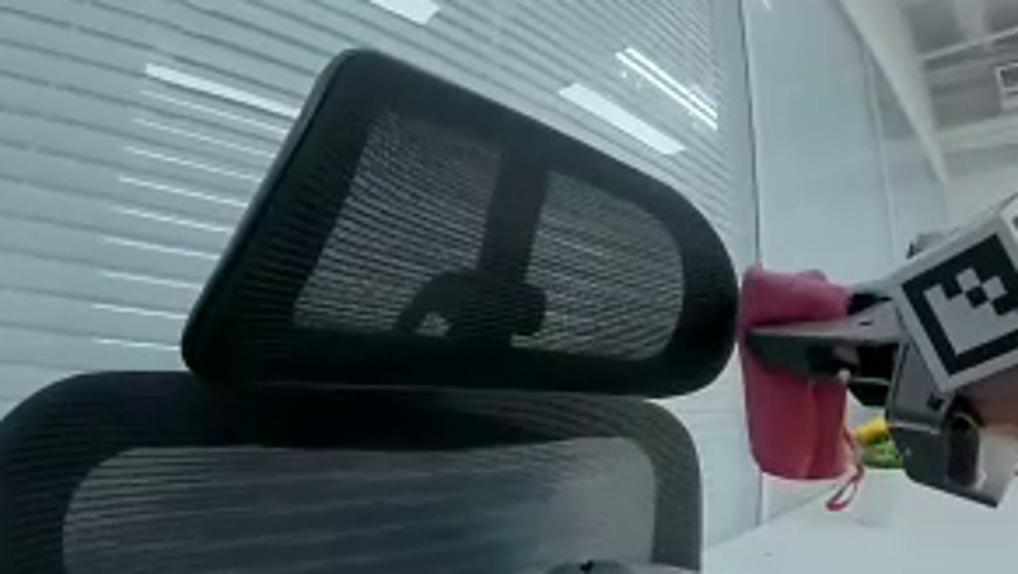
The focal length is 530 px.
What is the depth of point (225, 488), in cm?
23.8
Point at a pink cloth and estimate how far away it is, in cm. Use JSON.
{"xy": [795, 421], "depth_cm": 33.1}
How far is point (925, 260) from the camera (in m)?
0.217
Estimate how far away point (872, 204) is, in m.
1.547
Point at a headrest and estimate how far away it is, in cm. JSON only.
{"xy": [421, 232], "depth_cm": 26.7}
